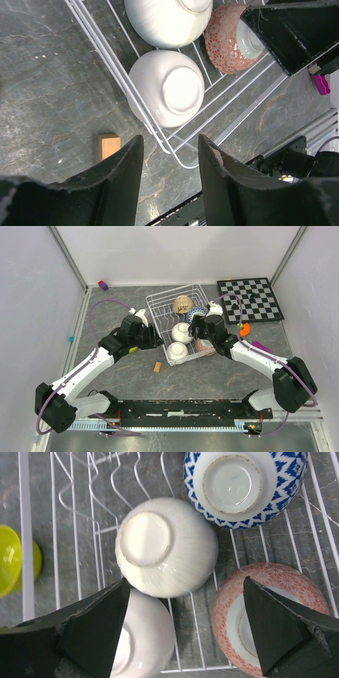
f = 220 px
Please estimate how far the pink bowl near (x=225, y=608) lies ahead of the gripper tips along its pointing axis. Answer in centimetres. Just the number.
Answer: 0.7
Does the blue bowl near (x=244, y=481) lie on the left-hand or right-hand side of the gripper?
Answer: right
Does the hand's line of travel pass the pink bowl near (x=225, y=608) at a distance of 4 cm or less?
Answer: no
